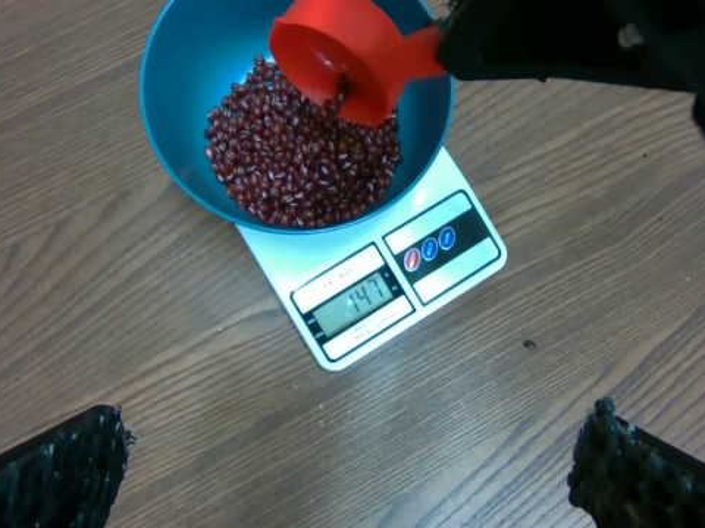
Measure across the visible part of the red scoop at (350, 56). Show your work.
True size ≈ 6.3 cm
Edges: (274, 27), (410, 79)
Apparent size = √((410 - 274)² + (79 - 27)²) = 146 px
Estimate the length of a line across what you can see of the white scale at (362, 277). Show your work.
True size ≈ 15.0 cm
Edges: (283, 303), (472, 192)
Apparent size = √((472 - 283)² + (303 - 192)²) = 219 px
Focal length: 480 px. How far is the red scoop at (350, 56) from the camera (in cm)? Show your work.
Distance = focal length × true size / apparent size = 480 × 6.3 / 146 = 20.7 cm
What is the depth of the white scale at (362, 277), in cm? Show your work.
Distance = focal length × true size / apparent size = 480 × 15.0 / 219 = 32.9 cm
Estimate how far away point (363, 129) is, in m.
0.301
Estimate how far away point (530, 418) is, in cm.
33.4
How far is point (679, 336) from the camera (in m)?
0.348
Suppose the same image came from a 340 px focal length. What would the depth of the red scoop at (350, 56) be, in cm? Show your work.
Distance = focal length × true size / apparent size = 340 × 6.3 / 146 = 14.7 cm
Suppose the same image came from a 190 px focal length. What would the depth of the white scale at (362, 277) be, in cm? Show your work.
Distance = focal length × true size / apparent size = 190 × 15.0 / 219 = 13.0 cm
